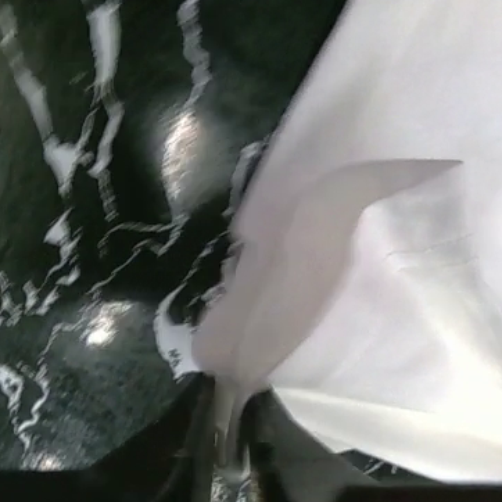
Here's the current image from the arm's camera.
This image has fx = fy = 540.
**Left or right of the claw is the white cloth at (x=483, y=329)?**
right

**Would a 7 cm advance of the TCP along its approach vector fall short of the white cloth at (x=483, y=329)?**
no

